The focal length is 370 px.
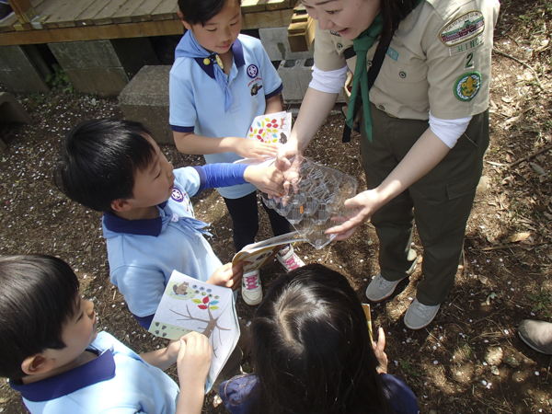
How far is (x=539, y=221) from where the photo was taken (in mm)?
2670

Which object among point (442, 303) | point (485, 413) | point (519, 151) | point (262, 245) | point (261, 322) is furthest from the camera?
point (519, 151)

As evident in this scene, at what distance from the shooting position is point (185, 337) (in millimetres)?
1452

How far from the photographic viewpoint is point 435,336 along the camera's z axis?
2.31 metres

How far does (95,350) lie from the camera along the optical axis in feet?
4.34

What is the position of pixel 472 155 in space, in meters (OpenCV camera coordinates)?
(0.81, -0.21, 1.52)

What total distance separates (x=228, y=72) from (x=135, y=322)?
2.01m

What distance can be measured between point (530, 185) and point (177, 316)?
279 cm

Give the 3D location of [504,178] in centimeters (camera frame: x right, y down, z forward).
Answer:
(182, -23, 294)

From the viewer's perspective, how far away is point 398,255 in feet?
7.46

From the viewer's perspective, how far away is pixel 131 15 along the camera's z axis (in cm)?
391

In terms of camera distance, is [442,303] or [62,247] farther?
[62,247]

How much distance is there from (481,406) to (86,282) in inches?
117

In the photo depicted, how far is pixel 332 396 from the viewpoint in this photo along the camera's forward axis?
1.06 metres

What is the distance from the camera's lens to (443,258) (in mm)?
1891

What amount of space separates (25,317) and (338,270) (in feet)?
6.86

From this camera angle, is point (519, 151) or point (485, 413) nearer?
point (485, 413)

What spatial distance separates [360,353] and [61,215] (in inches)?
140

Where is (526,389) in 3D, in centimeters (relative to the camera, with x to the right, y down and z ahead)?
(138, 101, 204)

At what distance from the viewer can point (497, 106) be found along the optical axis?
329 cm

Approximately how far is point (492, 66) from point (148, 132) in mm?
3366

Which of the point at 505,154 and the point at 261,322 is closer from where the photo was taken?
the point at 261,322

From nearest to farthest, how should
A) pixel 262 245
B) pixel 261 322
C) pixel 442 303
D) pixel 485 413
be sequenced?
1. pixel 261 322
2. pixel 262 245
3. pixel 485 413
4. pixel 442 303
